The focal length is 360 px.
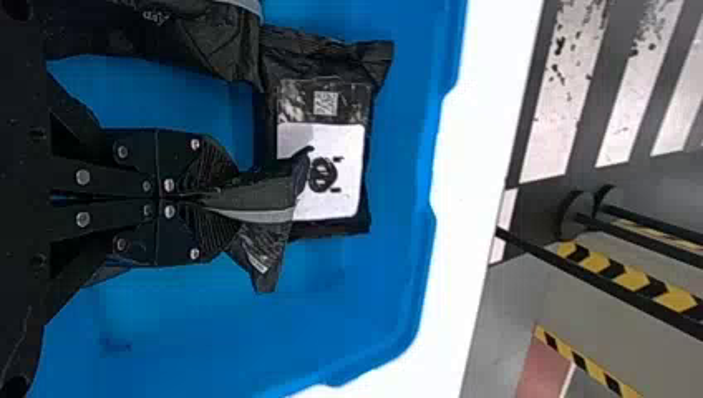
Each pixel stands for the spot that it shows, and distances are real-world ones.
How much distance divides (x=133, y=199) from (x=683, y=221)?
15.291 ft

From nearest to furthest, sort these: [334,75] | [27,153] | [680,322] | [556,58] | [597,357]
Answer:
1. [27,153]
2. [334,75]
3. [680,322]
4. [556,58]
5. [597,357]

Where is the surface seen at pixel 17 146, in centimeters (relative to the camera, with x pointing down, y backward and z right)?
(-1.2, -8.2, -7.8)

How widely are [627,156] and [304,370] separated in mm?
2797

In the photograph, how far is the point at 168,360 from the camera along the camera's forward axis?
23.5cm

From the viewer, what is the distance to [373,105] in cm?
23.6

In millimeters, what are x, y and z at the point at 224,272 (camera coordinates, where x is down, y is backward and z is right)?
(54, -258, -92)

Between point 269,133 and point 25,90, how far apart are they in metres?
0.133

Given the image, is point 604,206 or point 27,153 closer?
point 27,153

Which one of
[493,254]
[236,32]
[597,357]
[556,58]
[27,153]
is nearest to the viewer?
[27,153]

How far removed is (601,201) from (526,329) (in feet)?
3.150

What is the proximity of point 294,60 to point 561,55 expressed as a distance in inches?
70.27

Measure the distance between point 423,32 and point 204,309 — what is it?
23.7 centimetres

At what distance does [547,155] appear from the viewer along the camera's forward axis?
5.959 feet

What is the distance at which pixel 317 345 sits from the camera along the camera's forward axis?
0.265m

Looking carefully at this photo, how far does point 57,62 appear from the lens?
17.3cm

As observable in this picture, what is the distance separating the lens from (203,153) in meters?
0.156

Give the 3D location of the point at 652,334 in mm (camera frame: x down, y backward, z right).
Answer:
(714, -1856, 1569)

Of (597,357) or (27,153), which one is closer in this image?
(27,153)

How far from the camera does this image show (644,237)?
72.92 inches

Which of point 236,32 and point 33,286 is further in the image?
point 236,32

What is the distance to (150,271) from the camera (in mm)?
230

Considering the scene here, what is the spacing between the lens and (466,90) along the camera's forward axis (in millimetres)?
319
